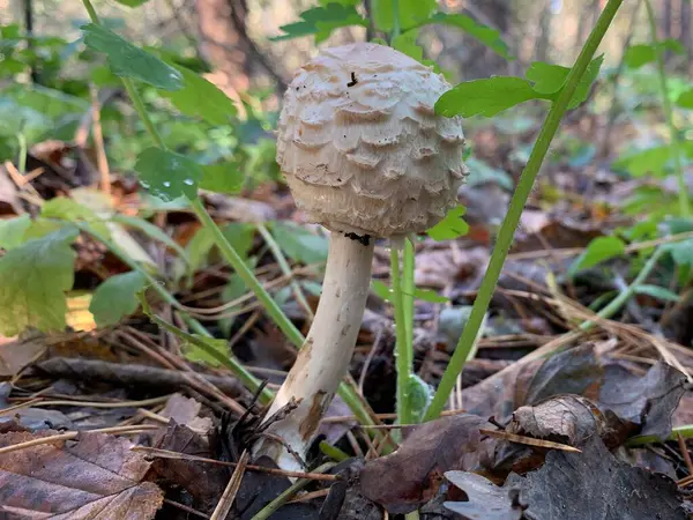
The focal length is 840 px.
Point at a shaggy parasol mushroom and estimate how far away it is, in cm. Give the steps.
Position in the image: (359, 199)
Endpoints: (297, 466), (390, 50)
Size in the image = √((390 − 297)² + (466 − 50)²) = 426 px
Real size ≈ 12.3 cm
Depth = focal length × real size / size in the image = 840 × 12.3 / 426 = 24.3 cm
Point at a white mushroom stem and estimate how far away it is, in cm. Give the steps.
Position in the image: (321, 353)
Endpoints: (280, 466), (365, 239)
Size in the image = √((365 − 280)² + (466 − 239)²) = 242 px
Real size ≈ 7.8 cm
Depth = focal length × real size / size in the image = 840 × 7.8 / 242 = 27.1 cm
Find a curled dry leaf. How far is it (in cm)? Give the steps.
Position in the image: (426, 461)
Endpoints: (366, 497), (490, 424)
Size in the image = √((490 − 366)² + (497 − 424)²) = 144 px
Real size ≈ 4.3 cm
Depth = focal length × real size / size in the image = 840 × 4.3 / 144 = 25.1 cm
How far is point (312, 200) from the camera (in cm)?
24.9
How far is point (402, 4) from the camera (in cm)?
29.3
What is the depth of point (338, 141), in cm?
23.7
